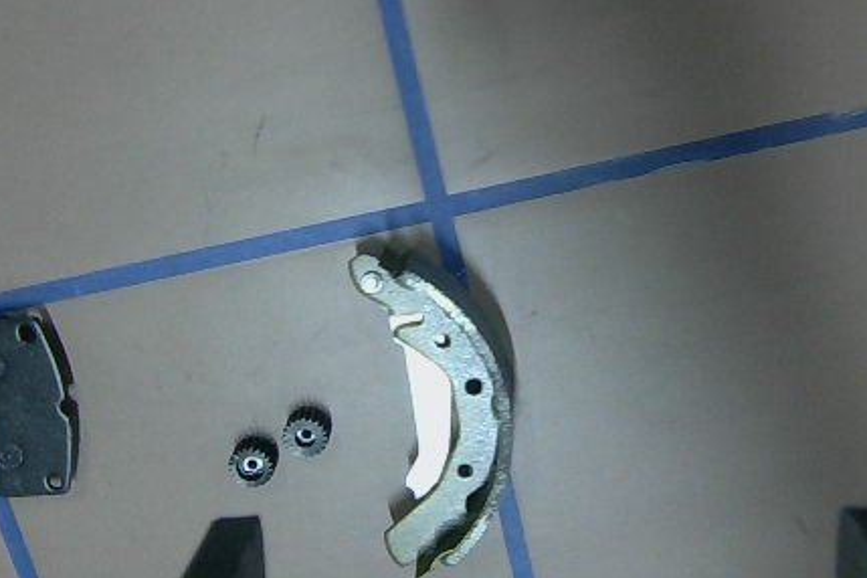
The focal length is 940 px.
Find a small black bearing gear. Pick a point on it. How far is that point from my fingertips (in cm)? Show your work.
Where the fingertips would meet: pixel (544, 531), depth ≈ 16.0 cm
Small black bearing gear: pixel (253, 459), depth ≈ 46.8 cm
Ahead = object depth − fingertip depth = 46.8 − 16.0 = 30.8 cm
Right of the fingertips ≈ -12.1 cm
Down from the fingertips ≈ 7.4 cm
Distance = √(ahead² + right² + down²) = √(30.8² + (-12.1)² + 7.4²) = 33.9 cm
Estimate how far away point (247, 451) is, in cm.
46.1
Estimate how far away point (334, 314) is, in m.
0.455
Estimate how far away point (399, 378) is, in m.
0.461
